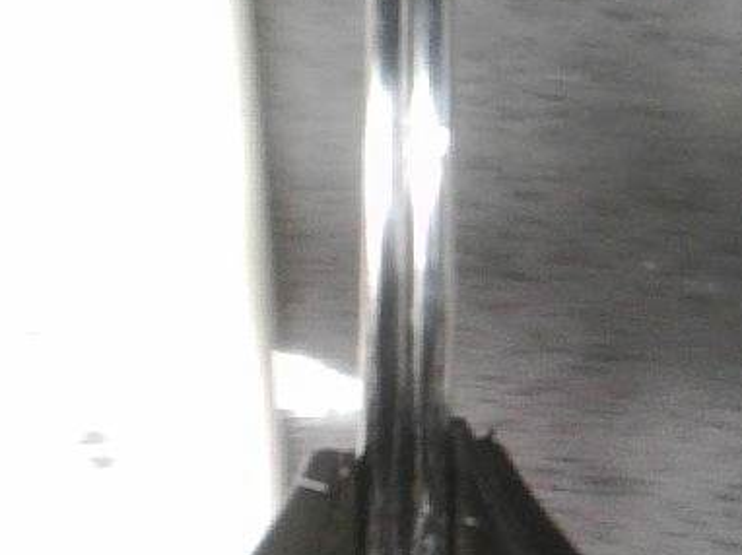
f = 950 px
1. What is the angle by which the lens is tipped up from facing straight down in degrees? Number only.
8
